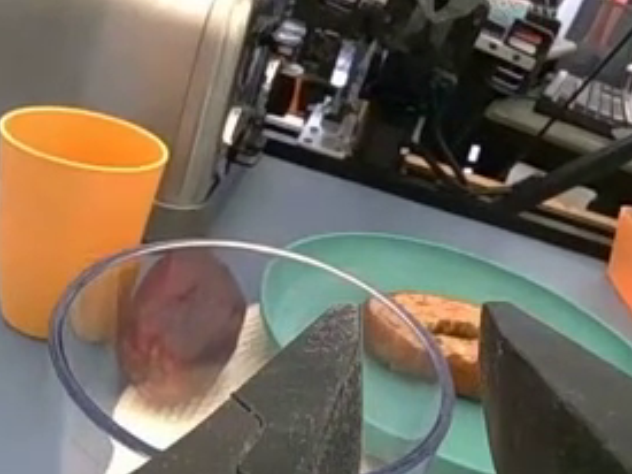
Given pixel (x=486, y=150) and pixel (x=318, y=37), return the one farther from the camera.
pixel (x=486, y=150)
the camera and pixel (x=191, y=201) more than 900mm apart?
no
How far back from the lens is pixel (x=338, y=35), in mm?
~601mm
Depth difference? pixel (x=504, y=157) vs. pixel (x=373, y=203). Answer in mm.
~333mm
